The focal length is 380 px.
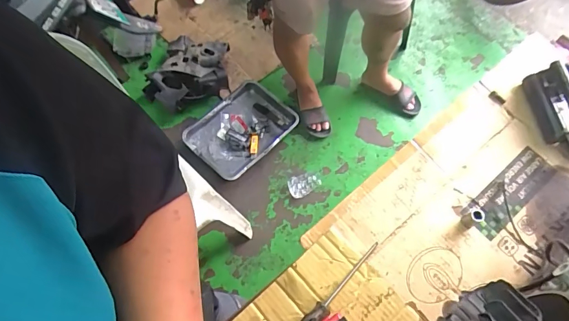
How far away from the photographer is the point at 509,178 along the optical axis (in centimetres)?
71.9

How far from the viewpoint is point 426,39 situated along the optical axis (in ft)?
6.001

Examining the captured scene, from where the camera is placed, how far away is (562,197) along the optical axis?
2.325ft

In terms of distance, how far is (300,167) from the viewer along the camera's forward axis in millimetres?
1535

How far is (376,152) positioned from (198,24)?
1.088 m

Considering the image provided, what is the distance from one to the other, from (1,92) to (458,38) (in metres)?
1.965

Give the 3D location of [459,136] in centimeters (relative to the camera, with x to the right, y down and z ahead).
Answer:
(34.8, -4.8, 76.1)

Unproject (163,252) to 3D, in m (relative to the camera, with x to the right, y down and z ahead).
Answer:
(-0.103, 0.078, 0.325)

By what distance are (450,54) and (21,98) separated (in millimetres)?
1937

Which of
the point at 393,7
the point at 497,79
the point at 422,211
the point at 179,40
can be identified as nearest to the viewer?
the point at 422,211

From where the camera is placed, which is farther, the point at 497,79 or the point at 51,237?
the point at 497,79

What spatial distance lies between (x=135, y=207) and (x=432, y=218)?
1.825ft

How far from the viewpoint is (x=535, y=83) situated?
776mm

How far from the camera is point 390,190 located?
0.708m

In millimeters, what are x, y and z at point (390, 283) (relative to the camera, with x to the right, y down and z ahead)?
(180, 208, 646)

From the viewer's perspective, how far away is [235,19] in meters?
1.941

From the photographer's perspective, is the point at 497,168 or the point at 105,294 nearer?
the point at 105,294

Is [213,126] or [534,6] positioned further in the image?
[534,6]

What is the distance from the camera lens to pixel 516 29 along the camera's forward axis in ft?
6.229

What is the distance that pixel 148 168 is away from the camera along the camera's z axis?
11.90 inches

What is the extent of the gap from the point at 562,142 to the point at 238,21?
1.558 meters

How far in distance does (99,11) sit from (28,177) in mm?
1342

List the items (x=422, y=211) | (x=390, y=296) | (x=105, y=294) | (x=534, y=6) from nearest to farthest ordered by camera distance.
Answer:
(x=105, y=294) → (x=390, y=296) → (x=422, y=211) → (x=534, y=6)
